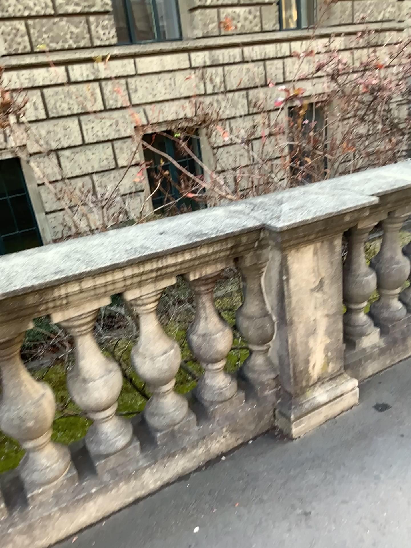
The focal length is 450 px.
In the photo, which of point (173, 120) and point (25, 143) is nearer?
point (25, 143)

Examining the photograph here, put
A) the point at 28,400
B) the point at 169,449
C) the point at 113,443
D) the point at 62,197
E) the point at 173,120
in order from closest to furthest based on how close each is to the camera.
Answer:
the point at 28,400
the point at 113,443
the point at 169,449
the point at 62,197
the point at 173,120

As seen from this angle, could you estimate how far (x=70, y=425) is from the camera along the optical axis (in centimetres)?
211

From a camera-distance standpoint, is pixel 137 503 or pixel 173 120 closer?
pixel 137 503

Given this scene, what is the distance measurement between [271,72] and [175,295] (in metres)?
1.78

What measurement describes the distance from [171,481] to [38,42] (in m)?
1.95

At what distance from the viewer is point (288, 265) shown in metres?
1.85

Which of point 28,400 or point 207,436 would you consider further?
point 207,436

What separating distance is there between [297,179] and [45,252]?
4.35 ft

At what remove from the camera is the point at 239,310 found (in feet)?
6.68

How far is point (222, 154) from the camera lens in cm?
274

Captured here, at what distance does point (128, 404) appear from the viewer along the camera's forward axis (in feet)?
7.08

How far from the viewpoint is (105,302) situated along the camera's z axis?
1.58 metres

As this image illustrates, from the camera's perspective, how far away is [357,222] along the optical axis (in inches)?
78.7

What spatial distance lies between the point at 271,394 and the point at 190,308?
0.70 m

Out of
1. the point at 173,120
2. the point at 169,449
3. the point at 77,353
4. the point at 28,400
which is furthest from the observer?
the point at 173,120

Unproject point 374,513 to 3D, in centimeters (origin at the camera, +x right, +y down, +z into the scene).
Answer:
(63, 92, 169)

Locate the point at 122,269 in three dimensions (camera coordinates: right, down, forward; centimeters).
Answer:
(-27, 1, 147)

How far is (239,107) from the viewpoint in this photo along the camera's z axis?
117 inches

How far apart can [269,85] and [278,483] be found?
2442 mm

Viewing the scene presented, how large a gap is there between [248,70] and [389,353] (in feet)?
6.85

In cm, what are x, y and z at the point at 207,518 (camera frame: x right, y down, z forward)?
(1, 96, 173)

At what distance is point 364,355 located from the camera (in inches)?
93.9
